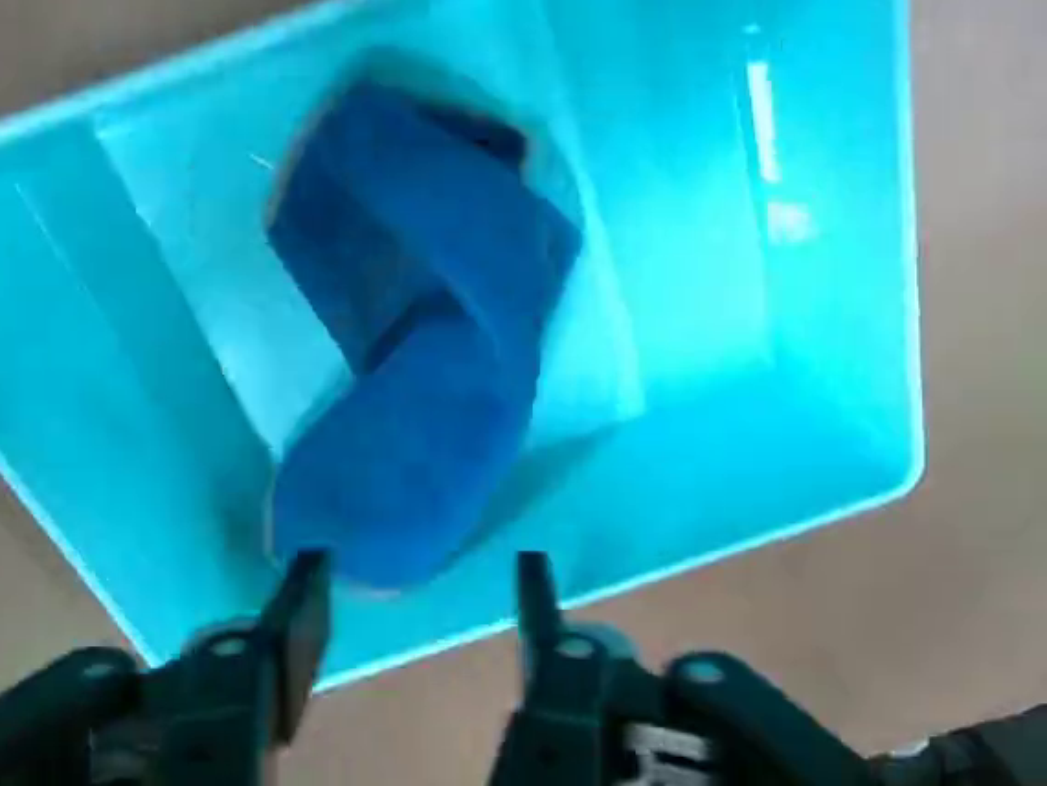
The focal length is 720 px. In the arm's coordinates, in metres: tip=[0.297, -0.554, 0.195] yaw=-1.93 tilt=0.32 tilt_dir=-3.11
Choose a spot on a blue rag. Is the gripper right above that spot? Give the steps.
Blue rag: at (408, 226)
Where the gripper would land: (398, 308)
Gap right in the picture ≈ 0.006 m
Gap up in the picture ≈ 0.041 m
Picture right, in the arm's axes = (cos(yaw), sin(yaw)) = (cos(-1.93), sin(-1.93)) = (-0.352, -0.936)
Picture up, in the arm's axes = (-sin(yaw), cos(yaw)) = (0.936, -0.352)
Move = gap right × picture right + gap up × picture up = 0.006 × (-0.352, -0.936) + 0.041 × (0.936, -0.352) = (0.036, -0.020) m
New position = tip + move = (0.297, -0.554) + (0.036, -0.020) = (0.333, -0.574) m
Distance to move = √(0.036² + (-0.020)²) = 0.041 m
Lined up (within 0.02 m)? 0.041 ≥ 0.02, so no
